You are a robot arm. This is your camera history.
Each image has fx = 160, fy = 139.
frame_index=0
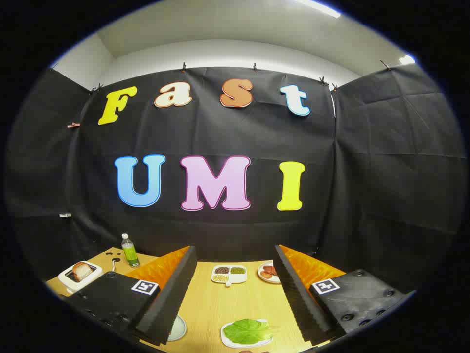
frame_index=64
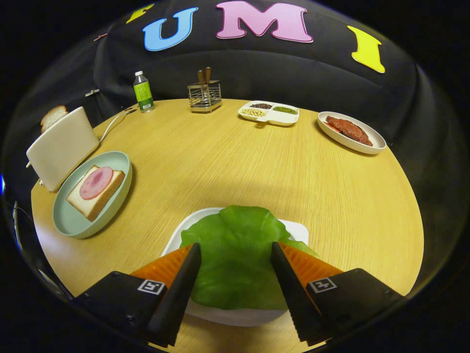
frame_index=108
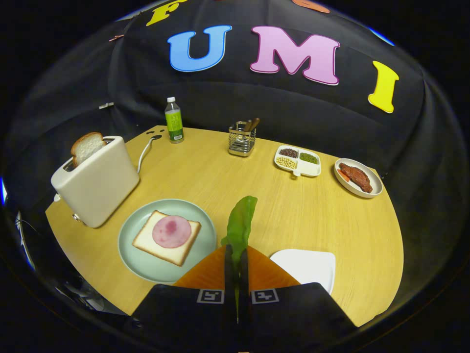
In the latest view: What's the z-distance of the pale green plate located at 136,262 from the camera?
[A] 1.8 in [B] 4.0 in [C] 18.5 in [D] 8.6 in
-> [D]
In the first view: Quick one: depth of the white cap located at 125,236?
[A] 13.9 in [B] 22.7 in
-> [B]
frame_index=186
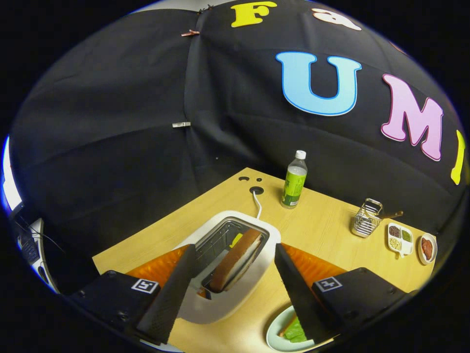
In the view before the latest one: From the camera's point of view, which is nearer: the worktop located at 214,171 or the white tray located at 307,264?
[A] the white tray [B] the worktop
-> [A]
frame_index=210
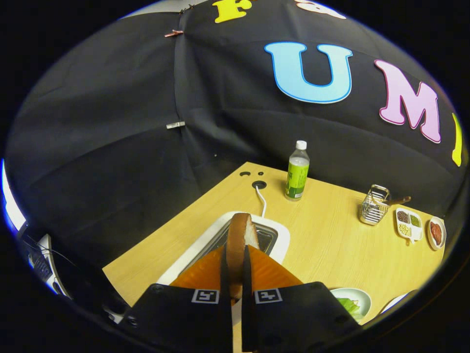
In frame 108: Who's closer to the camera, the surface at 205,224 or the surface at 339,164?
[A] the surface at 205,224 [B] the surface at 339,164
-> [A]
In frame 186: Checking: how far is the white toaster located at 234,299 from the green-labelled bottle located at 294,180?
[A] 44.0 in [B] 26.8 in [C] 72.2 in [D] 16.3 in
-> [D]
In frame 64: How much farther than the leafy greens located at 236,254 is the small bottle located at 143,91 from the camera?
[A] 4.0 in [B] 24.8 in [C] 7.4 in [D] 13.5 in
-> [D]
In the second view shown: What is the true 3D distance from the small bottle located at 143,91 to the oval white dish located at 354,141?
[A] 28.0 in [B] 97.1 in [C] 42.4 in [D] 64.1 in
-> [A]
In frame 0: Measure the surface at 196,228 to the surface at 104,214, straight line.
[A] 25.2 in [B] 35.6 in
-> [A]
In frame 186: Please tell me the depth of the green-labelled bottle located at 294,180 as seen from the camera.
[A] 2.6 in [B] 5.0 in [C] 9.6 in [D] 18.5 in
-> [D]
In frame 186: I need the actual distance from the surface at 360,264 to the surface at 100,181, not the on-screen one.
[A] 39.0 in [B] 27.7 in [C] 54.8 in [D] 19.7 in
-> [A]
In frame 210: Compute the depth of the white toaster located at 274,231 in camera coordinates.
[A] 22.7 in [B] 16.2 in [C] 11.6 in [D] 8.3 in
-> [D]
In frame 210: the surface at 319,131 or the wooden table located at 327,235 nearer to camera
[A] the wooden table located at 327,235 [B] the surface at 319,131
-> [A]
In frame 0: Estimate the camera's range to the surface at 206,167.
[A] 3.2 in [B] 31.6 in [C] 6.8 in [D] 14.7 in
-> [B]
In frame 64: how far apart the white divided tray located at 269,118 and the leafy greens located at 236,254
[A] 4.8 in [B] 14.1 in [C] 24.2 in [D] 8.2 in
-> [B]
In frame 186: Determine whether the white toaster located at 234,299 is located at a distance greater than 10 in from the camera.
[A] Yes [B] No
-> [B]
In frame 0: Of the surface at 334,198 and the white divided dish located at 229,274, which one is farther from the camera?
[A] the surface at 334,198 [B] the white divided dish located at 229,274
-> [A]
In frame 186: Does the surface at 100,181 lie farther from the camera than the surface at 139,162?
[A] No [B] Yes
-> [A]
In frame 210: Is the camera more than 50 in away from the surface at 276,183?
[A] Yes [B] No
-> [B]
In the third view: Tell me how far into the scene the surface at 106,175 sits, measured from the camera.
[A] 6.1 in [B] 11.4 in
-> [B]
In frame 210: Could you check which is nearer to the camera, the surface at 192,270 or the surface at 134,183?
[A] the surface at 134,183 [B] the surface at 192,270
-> [B]
